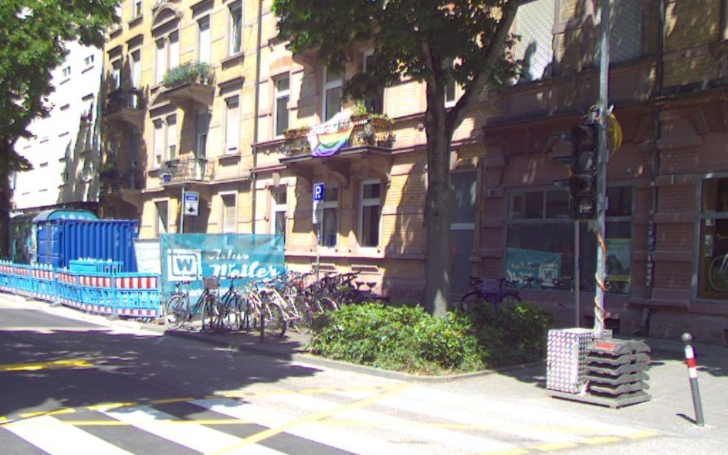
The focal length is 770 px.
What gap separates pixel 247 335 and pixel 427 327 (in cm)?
426

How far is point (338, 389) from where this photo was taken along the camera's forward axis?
30.5ft

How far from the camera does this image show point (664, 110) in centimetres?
1524

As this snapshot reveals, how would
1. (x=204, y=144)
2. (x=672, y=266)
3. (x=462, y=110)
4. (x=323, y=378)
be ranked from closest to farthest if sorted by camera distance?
(x=323, y=378) → (x=672, y=266) → (x=462, y=110) → (x=204, y=144)

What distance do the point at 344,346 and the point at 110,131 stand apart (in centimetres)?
2692

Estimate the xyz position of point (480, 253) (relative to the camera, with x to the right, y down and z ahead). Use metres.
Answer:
(2.66, 0.61, 18.35)

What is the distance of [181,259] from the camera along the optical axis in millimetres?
17049

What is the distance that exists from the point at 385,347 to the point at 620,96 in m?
8.32

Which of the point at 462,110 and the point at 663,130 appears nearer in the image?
the point at 663,130

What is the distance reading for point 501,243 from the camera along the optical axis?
17.9m

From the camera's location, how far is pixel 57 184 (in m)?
39.7

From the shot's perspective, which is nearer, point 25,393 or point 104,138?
point 25,393

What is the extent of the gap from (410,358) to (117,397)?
4.63 m

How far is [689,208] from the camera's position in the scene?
1482 centimetres

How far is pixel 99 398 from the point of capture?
7.66 m

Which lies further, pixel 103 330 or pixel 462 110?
pixel 462 110

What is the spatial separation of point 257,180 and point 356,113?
5.81 m

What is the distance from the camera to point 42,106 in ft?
139

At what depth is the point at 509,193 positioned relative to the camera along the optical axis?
19.5m

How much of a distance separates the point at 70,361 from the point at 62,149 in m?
32.1

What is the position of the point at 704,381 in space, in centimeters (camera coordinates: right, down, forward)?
(438, 194, 1054)

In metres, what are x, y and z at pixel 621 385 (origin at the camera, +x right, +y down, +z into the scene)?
(2.97, 1.79, 9.37)

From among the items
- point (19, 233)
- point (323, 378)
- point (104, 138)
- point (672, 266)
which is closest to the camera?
point (323, 378)
